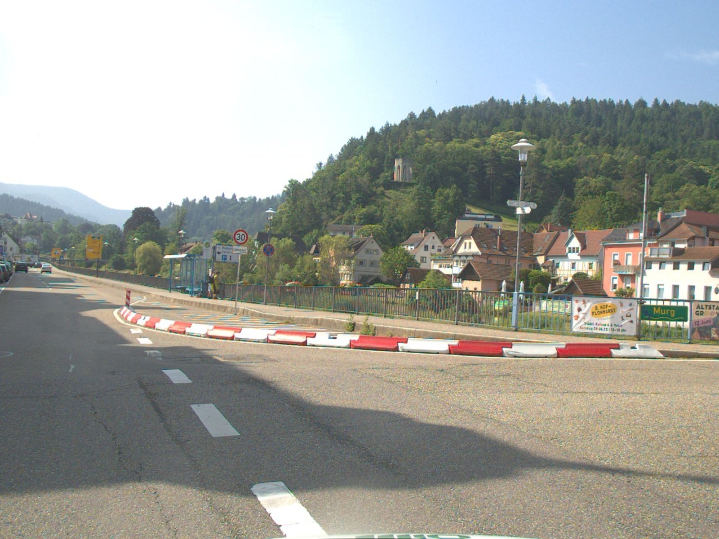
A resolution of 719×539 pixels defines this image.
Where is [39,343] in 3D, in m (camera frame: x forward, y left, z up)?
(14.44, 6.31, -1.38)

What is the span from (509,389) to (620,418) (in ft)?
6.37

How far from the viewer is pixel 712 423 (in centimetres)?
715

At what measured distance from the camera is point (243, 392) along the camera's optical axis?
867cm

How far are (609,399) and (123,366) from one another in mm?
6836

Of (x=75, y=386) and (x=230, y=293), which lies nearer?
(x=75, y=386)

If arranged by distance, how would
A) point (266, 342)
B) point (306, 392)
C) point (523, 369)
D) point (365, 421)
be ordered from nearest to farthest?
point (365, 421)
point (306, 392)
point (523, 369)
point (266, 342)

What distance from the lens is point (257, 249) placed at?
28.6 meters

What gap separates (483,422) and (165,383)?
417cm

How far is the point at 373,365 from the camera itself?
11343mm

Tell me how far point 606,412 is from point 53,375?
6.96 metres

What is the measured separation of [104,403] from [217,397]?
1.20 m

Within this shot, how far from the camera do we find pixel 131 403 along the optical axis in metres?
7.84

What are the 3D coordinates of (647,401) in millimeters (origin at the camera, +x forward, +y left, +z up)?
(8307, -3321, -1449)

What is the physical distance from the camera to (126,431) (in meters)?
6.44

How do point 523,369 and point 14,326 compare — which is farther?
point 14,326

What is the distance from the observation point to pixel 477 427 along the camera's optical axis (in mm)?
6856

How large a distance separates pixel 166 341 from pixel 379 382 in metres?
7.38

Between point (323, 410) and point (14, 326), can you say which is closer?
point (323, 410)

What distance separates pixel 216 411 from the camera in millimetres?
7415

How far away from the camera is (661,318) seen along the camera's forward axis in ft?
51.6

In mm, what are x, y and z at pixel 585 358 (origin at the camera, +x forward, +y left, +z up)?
(12971, -4059, -1517)

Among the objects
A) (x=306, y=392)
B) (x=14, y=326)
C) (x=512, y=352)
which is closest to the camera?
(x=306, y=392)
